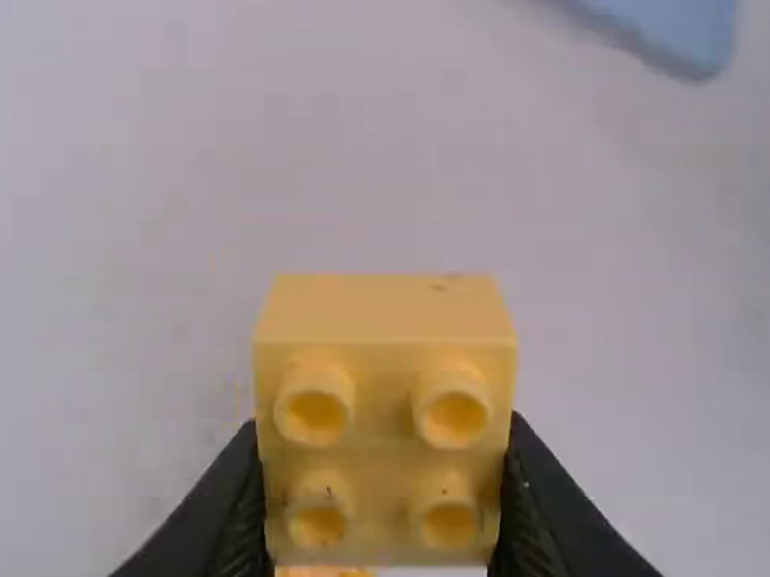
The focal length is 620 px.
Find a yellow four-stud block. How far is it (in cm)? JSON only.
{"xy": [384, 373], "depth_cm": 7.8}
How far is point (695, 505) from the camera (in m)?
0.28
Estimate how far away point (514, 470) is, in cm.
7.4
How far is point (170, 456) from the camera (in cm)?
23.5
